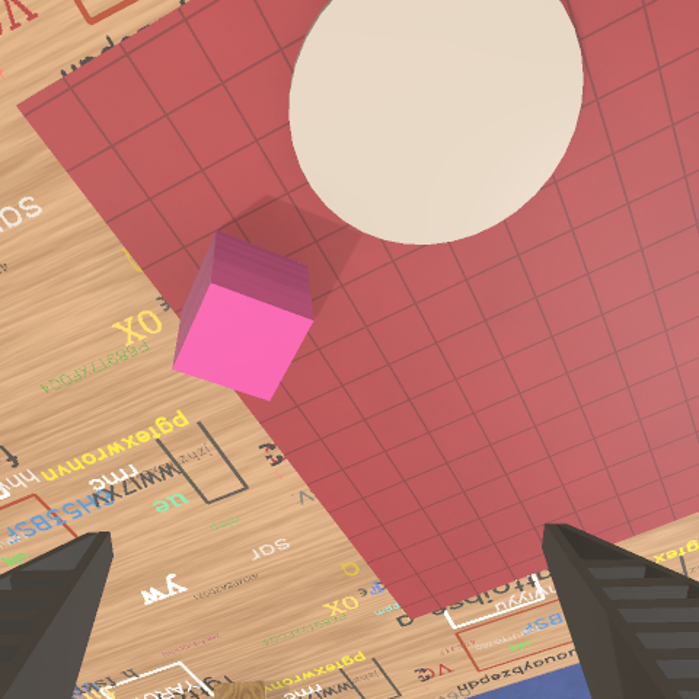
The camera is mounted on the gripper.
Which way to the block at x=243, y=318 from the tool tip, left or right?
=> Left for the block at x=243, y=318.
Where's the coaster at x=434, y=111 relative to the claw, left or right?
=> Confirmed: right.
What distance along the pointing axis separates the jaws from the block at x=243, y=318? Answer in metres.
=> 0.137 m along the approach axis.
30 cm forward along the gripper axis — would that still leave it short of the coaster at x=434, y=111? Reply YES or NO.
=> NO
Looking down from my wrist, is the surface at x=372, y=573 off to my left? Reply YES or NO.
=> NO
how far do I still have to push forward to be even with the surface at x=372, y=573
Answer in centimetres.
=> About 21.8 cm.
